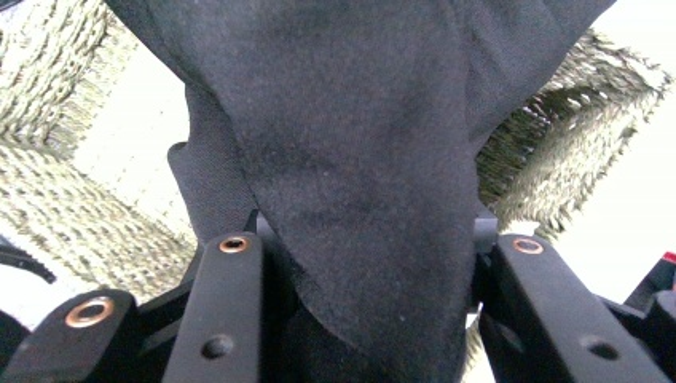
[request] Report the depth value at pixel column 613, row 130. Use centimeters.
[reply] I'd say 16.6 centimeters.
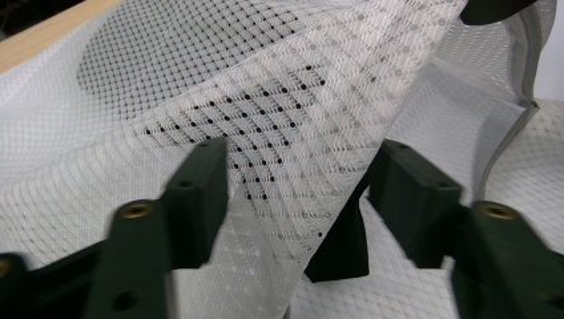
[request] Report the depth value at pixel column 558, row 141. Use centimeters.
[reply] I'd say 20.3 centimeters.
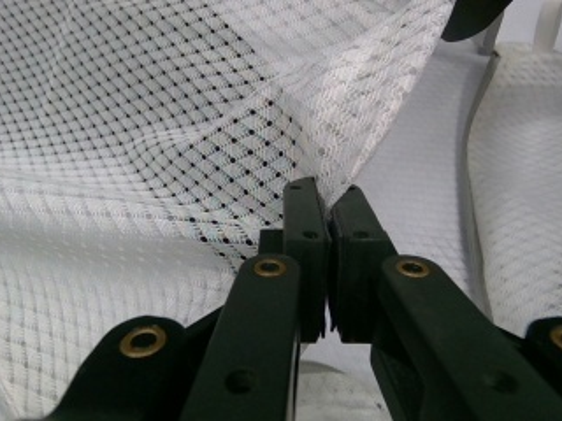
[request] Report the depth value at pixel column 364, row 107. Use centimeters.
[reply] I'd say 10.0 centimeters.
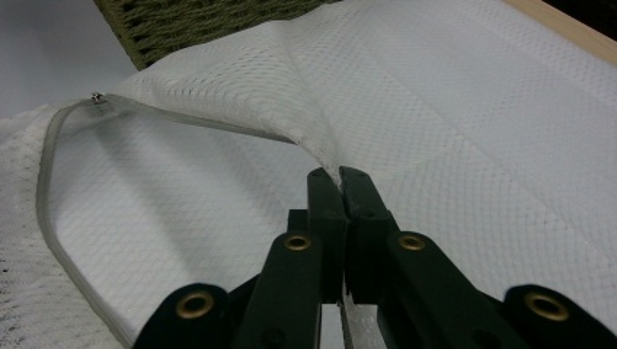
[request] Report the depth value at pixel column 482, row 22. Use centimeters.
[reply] I'd say 32.9 centimeters.
